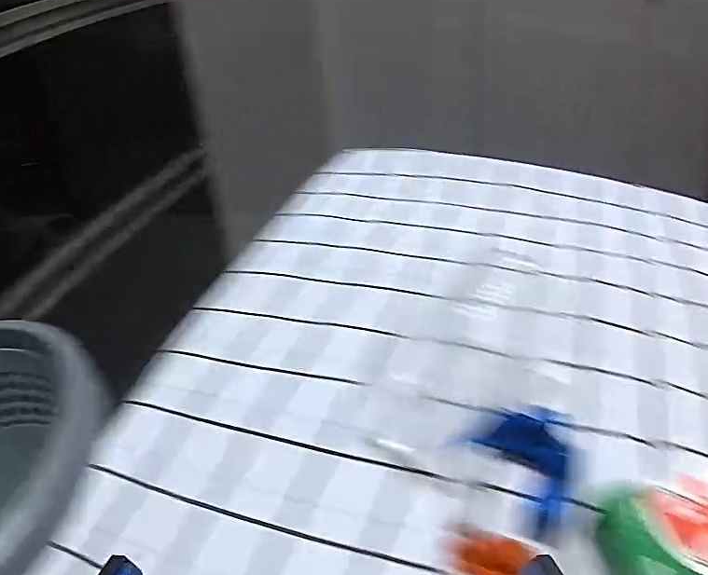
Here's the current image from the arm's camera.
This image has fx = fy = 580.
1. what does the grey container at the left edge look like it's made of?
It looks like it's made of plastic.
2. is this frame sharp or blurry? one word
Blurry
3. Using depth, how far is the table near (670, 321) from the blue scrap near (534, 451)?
0.170 m
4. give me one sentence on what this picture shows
A blurry wrist-camera view of a table with a white and grey checked, black-lined cover, holding a crumpled blue item, an orange item, a clear plastic-looking object and a green and red item, with part of a grey container at the left.
